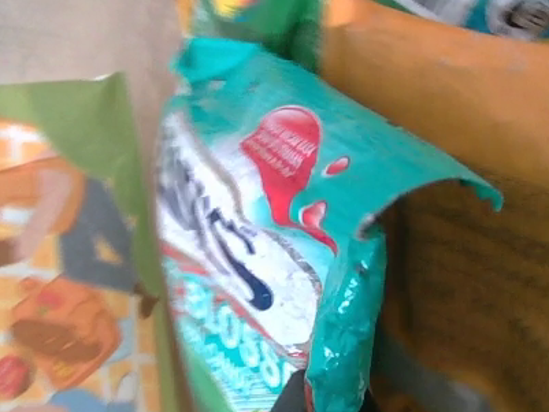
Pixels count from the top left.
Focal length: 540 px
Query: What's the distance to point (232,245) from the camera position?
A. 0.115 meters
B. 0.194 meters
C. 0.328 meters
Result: A
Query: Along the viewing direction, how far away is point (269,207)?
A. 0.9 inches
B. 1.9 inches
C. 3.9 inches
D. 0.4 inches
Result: C
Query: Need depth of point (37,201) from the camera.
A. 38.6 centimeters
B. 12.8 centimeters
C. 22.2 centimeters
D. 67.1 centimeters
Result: C
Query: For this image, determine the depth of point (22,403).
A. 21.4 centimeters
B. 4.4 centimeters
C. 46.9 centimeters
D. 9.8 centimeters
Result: A
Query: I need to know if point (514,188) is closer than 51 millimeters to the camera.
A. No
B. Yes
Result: A
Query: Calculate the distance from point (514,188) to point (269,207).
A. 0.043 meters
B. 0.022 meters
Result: A
